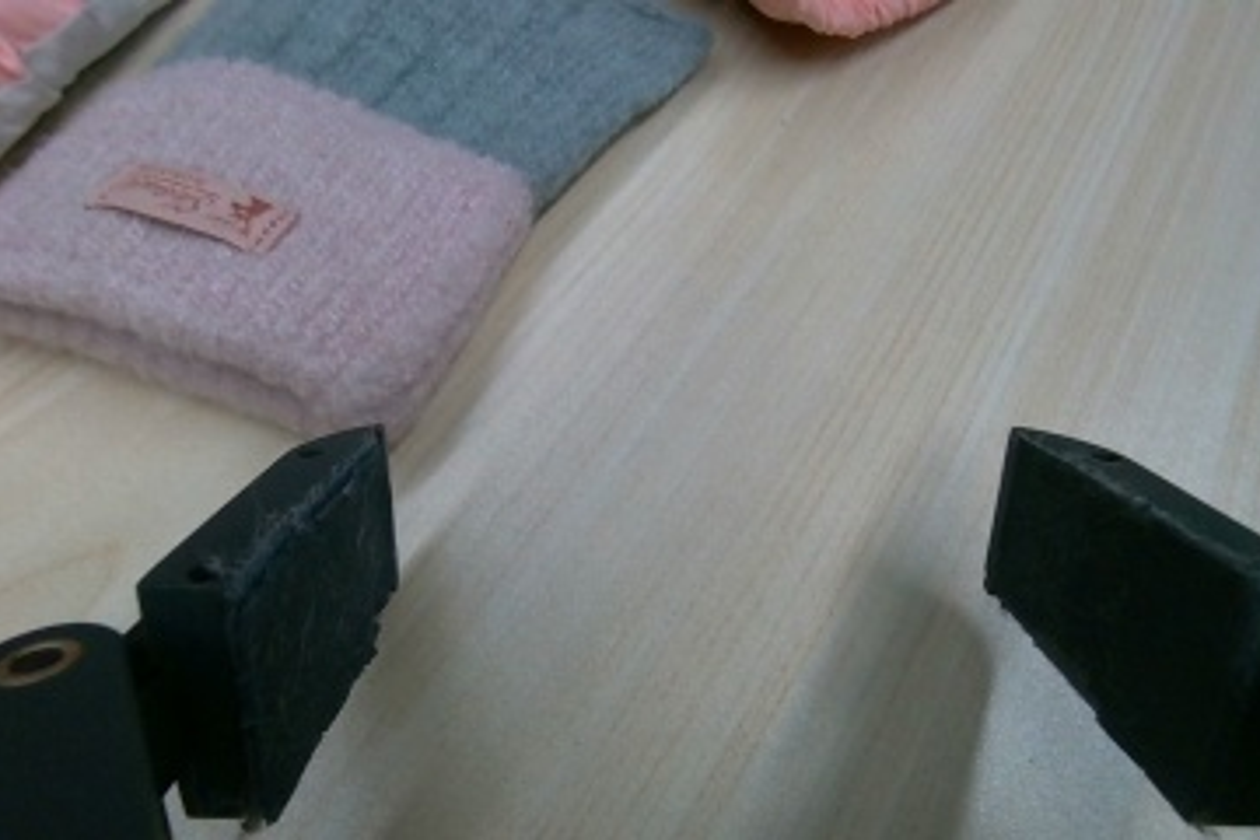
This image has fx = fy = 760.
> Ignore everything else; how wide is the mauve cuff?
roughly 0.07 m
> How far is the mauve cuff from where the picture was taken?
roughly 0.11 m
